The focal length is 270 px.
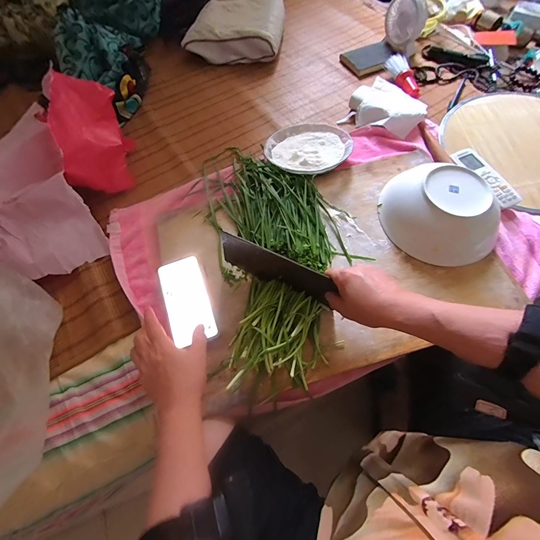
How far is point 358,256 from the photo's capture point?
1.594 feet

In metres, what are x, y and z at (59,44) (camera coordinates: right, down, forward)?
(-0.514, -0.550, 0.667)

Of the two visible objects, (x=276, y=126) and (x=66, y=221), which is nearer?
(x=66, y=221)

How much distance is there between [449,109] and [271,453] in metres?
0.81

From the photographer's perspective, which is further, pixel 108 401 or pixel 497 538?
pixel 108 401

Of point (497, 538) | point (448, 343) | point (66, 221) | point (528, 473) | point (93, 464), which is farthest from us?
point (66, 221)

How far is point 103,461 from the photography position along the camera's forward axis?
15.33 inches

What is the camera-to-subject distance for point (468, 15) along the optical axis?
90.1cm

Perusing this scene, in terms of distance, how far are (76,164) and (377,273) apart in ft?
1.84

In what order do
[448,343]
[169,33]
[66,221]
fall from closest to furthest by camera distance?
[448,343] < [66,221] < [169,33]

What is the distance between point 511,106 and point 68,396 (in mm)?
1049

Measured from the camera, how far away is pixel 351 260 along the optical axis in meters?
0.48

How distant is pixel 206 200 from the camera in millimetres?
551

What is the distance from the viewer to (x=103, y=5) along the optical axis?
73.7cm

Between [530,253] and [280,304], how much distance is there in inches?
18.81

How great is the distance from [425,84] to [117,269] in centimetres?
84.4

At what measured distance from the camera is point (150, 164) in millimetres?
621

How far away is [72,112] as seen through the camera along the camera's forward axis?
532 millimetres

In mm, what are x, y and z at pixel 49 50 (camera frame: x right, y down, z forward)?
(-579, -576, 719)

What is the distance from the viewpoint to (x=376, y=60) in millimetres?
737

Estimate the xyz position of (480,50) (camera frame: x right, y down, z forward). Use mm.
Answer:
(552, -576, 716)

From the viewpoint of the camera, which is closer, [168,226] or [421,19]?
[168,226]

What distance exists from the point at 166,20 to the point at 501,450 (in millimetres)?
1160
